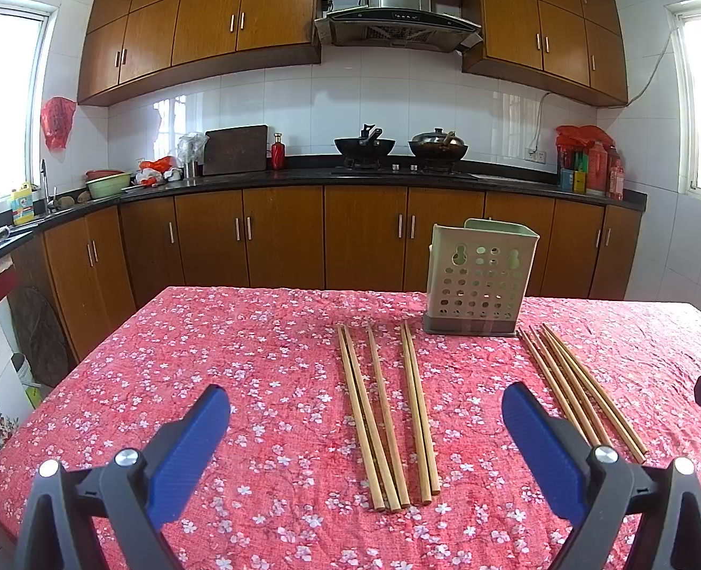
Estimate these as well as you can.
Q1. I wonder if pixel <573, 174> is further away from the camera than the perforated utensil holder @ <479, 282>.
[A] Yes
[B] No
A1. [A]

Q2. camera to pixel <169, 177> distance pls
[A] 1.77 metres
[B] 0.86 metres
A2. [A]

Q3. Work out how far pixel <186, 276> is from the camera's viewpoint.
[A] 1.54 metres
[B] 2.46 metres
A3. [A]

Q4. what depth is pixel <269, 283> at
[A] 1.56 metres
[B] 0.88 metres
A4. [A]

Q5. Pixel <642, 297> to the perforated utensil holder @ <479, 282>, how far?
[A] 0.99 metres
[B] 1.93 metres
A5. [B]

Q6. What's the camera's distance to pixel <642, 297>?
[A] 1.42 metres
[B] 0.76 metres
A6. [A]

